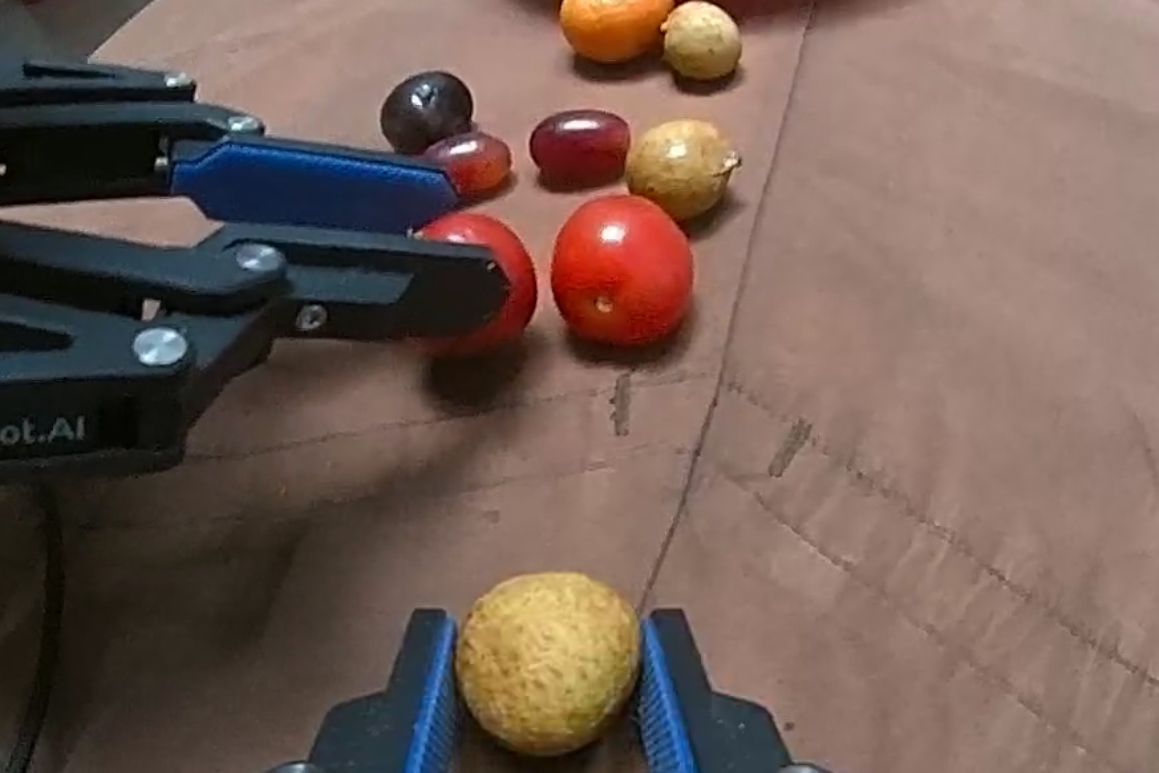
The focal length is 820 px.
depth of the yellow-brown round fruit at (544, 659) Roughly 10.8 cm.
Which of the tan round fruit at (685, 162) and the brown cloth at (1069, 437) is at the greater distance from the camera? The tan round fruit, it's more distant.
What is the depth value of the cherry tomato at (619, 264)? The camera is 16.3 cm from the cherry tomato at (619, 264).
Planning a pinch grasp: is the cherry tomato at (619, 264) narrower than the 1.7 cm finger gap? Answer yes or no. No.
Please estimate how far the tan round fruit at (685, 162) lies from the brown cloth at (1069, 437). Somewhere around 10.8 cm.
